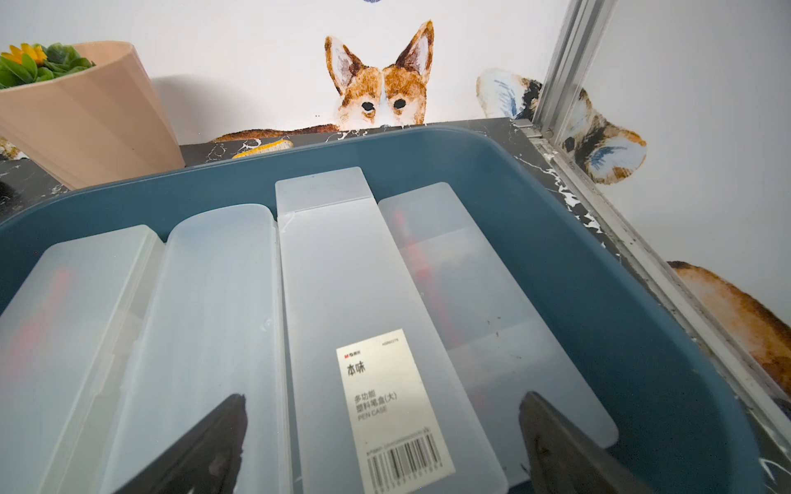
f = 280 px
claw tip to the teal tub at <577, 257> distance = 12 cm
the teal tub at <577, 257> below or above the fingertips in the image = above
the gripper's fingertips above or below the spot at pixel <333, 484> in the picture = above
